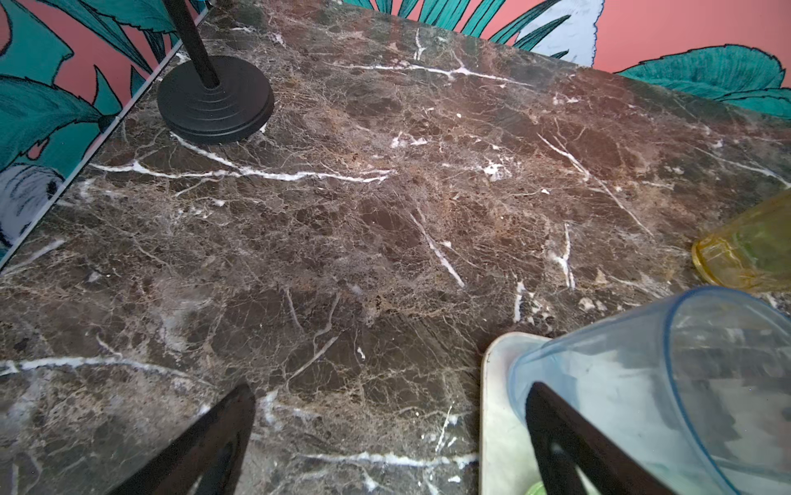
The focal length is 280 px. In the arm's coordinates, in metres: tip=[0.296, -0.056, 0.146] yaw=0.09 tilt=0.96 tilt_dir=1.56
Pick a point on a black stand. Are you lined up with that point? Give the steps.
Black stand: at (215, 98)
Going straight down, the gripper lands at: (358, 398)
Gap right in the image: about -0.160 m
Gap up in the image: about 0.258 m
Image right, in the arm's axes = (cos(yaw), sin(yaw)) = (cos(0.09), sin(0.09)) = (0.996, 0.090)
Image up, in the arm's axes = (-sin(yaw), cos(yaw)) = (-0.090, 0.996)
Move = gap right * image right + gap up * image up = -0.160 * (0.996, 0.090) + 0.258 * (-0.090, 0.996) = (-0.183, 0.243) m
New position = tip + move = (0.296, -0.056) + (-0.183, 0.243) = (0.113, 0.187) m
Distance to move = sqrt((-0.183)^2 + 0.243^2) = 0.304 m
Lined up (within 0.02 m)? 0.304 >= 0.02, so no
